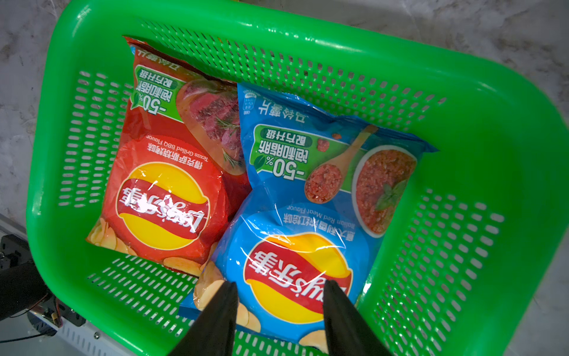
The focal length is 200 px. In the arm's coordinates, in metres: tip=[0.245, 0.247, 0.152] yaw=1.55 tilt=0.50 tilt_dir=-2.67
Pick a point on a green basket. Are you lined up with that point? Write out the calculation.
Green basket: at (475, 234)
Going straight down, the gripper lands at: (299, 249)
Gap right in the image ≈ 0.115 m
Gap up in the image ≈ 0.015 m
Image right, in the arm's axes = (cos(yaw), sin(yaw)) = (cos(1.55), sin(1.55)) = (0.021, 1.000)
Image up, in the arm's axes = (-sin(yaw), cos(yaw)) = (-1.000, 0.021)
Move = gap right × image right + gap up × image up = 0.115 × (0.021, 1.000) + 0.015 × (-1.000, 0.021) = (-0.013, 0.115) m
Goal = tip + move = (0.245, 0.247) + (-0.013, 0.115) = (0.232, 0.362) m
Distance to move = √((-0.013)² + 0.115²) = 0.116 m
Lined up (within 0.02 m)? 0.116 ≥ 0.02, so no
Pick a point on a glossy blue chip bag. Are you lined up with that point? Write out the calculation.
Glossy blue chip bag: at (330, 168)
Going straight down, the gripper lands at: (299, 249)
Gap right in the image ≈ 0.022 m
Gap up in the image ≈ 0.054 m
Image right, in the arm's axes = (cos(yaw), sin(yaw)) = (cos(1.55), sin(1.55)) = (0.021, 1.000)
Image up, in the arm's axes = (-sin(yaw), cos(yaw)) = (-1.000, 0.021)
Move = gap right × image right + gap up × image up = 0.022 × (0.021, 1.000) + 0.054 × (-1.000, 0.021) = (-0.054, 0.023) m
Goal = tip + move = (0.245, 0.247) + (-0.054, 0.023) = (0.191, 0.270) m
Distance to move = √((-0.054)² + 0.023²) = 0.059 m
Lined up (within 0.02 m)? 0.059 ≥ 0.02, so no
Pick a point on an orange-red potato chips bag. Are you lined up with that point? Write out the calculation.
Orange-red potato chips bag: at (178, 188)
Going straight down, the gripper lands at: (299, 249)
Gap right in the image ≈ -0.107 m
Gap up in the image ≈ 0.038 m
Image right, in the arm's axes = (cos(yaw), sin(yaw)) = (cos(1.55), sin(1.55)) = (0.021, 1.000)
Image up, in the arm's axes = (-sin(yaw), cos(yaw)) = (-1.000, 0.021)
Move = gap right × image right + gap up × image up = -0.107 × (0.021, 1.000) + 0.038 × (-1.000, 0.021) = (-0.040, -0.106) m
Goal = tip + move = (0.245, 0.247) + (-0.040, -0.106) = (0.205, 0.141) m
Distance to move = √((-0.040)² + (-0.106)²) = 0.113 m
Lined up (within 0.02 m)? 0.113 ≥ 0.02, so no
